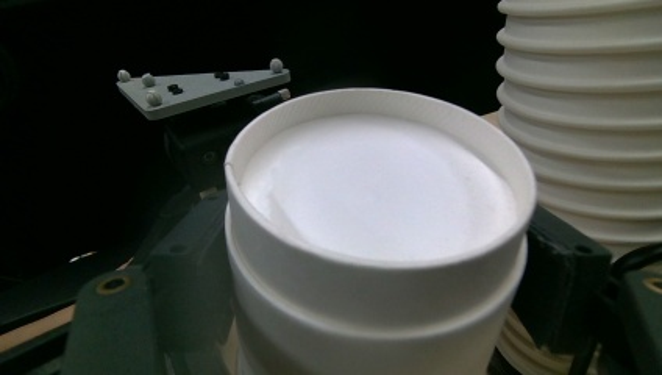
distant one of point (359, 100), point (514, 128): Point (514, 128)
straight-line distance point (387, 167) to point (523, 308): 4.8 centimeters
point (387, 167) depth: 8.0 centimeters
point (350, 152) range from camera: 8.4 centimeters
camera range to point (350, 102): 9.3 centimeters
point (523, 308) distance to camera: 8.3 centimeters
